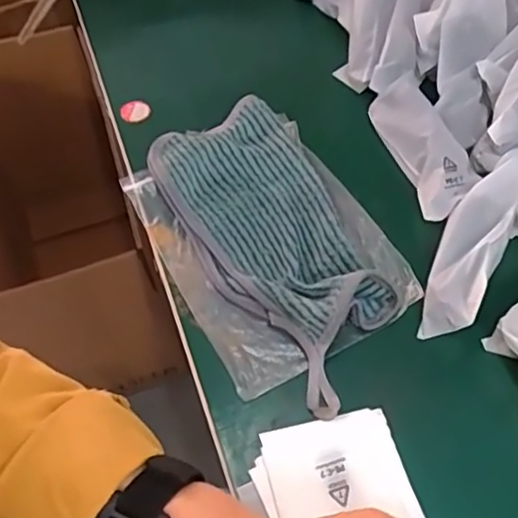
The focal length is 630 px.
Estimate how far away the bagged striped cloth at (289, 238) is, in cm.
45.0
